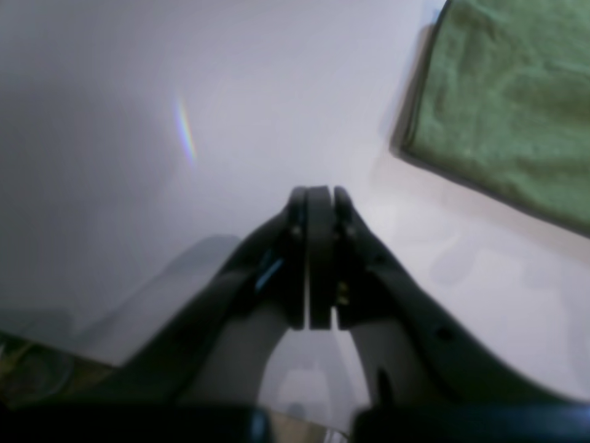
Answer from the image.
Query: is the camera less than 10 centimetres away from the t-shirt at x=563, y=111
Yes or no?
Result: No
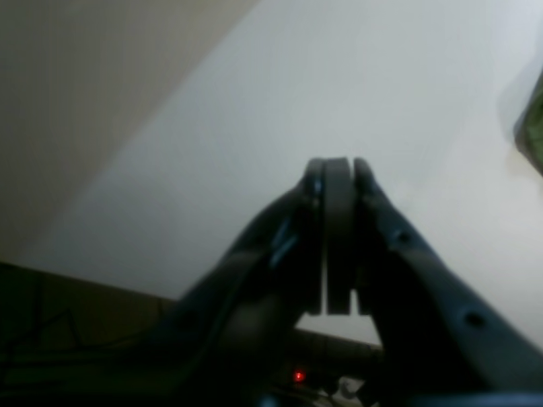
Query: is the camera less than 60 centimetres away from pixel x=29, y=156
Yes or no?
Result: Yes
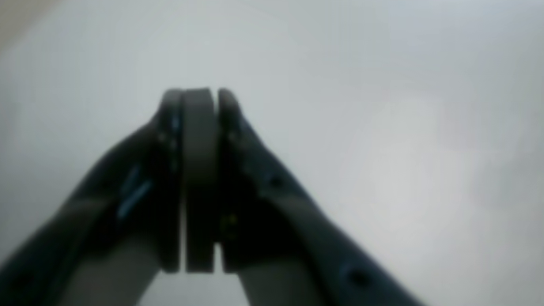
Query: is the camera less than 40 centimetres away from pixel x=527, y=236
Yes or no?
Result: Yes
